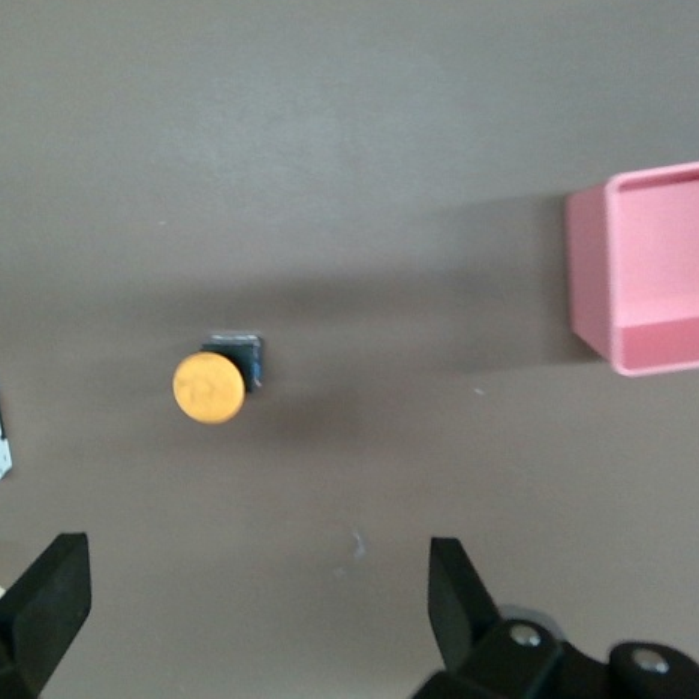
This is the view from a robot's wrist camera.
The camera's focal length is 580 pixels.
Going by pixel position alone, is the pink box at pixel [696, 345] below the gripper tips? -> No
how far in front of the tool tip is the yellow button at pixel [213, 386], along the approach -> About 15.3 centimetres
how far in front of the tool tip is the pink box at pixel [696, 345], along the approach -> About 17.8 centimetres
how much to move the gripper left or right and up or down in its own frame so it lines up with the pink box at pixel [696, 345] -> 24.4 centimetres right; 3.7 centimetres up
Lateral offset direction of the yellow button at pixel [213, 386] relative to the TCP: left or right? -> Left
